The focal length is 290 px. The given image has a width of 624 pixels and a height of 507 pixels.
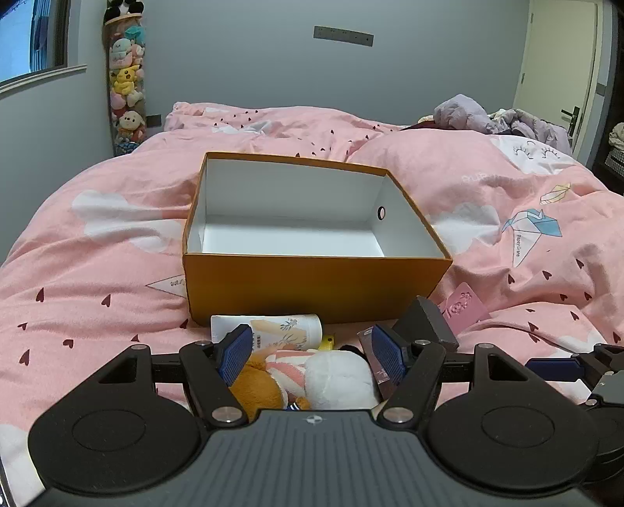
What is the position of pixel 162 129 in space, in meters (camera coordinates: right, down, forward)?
(-1.104, -0.930, 1.745)

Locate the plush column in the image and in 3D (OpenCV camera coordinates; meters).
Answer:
[127, 78], at (-1.180, -1.132, 1.279)

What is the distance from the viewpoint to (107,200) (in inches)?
11.38

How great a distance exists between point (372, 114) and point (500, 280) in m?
1.936

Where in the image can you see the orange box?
(312, 289)

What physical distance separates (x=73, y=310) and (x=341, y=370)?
9.47 inches

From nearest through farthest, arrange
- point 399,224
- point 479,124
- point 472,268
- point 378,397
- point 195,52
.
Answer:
point 378,397, point 472,268, point 399,224, point 479,124, point 195,52

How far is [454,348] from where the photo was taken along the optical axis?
0.255 m

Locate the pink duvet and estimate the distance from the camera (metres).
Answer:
[117, 242], 0.270 metres

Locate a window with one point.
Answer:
(31,39)

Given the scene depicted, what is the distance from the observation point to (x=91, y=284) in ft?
0.701

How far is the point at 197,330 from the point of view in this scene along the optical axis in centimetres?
27.8

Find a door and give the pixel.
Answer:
[562, 70]

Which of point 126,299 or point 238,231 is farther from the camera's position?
point 238,231

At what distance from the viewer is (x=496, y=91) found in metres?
1.799

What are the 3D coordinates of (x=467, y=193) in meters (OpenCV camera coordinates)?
(0.221, -0.093, 0.369)

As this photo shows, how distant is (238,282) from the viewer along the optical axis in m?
0.255

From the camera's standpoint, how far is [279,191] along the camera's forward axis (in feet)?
1.435

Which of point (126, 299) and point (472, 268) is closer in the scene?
point (126, 299)

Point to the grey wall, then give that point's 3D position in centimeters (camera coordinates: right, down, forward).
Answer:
(254, 66), at (-39.8, -126.6, 159.1)

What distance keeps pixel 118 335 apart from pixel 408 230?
1.244 feet

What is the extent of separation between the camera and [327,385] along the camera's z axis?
217mm

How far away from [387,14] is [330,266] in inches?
82.76
